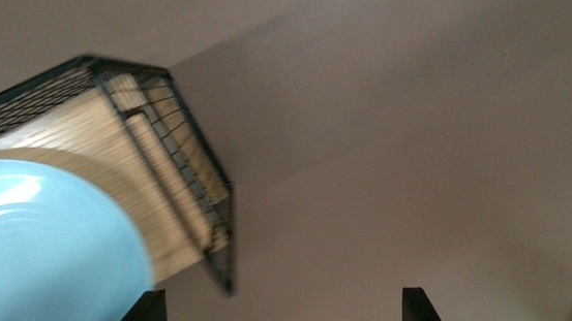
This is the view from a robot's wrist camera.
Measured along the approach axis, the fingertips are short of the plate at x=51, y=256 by 11.8cm.
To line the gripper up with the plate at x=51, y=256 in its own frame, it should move 17.3cm left and 3.1cm down.
